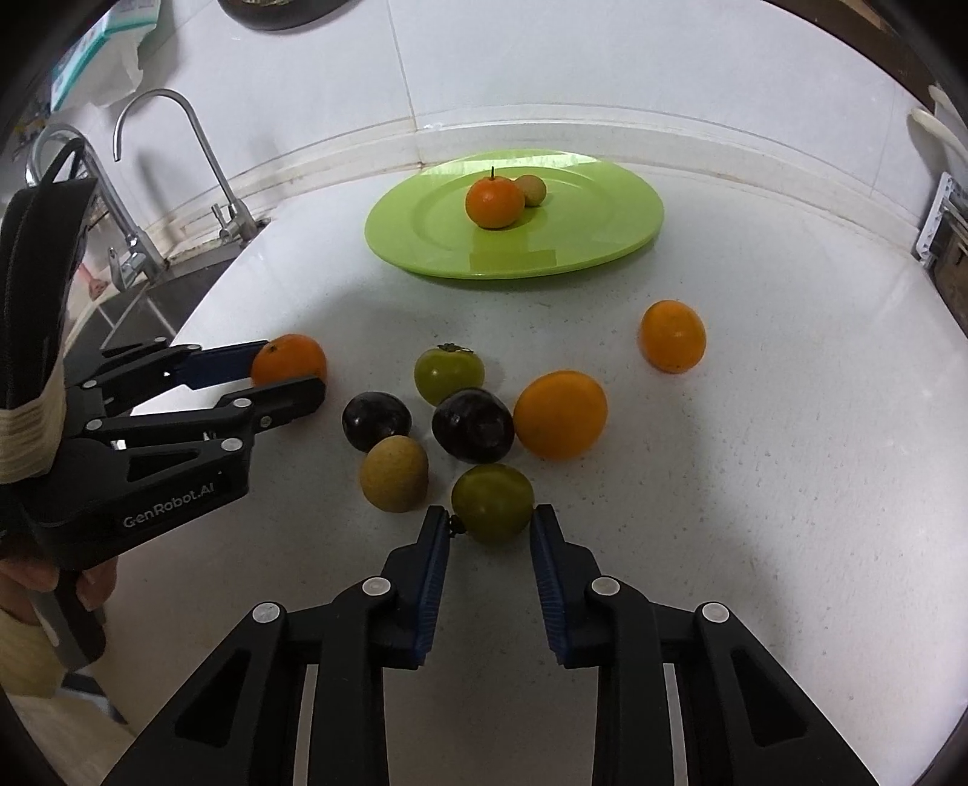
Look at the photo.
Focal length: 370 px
Measured side to side, is the orange at pixel [562, 410] larger than 0.053 m? Reply YES or NO.
NO

Depth reading at the orange at pixel [562, 410]? Report lengths in metres.
I'd say 0.127 m.

the lime-green plate vs the dark green tomato at pixel [374, 416], which is further away
The farther one is the lime-green plate.

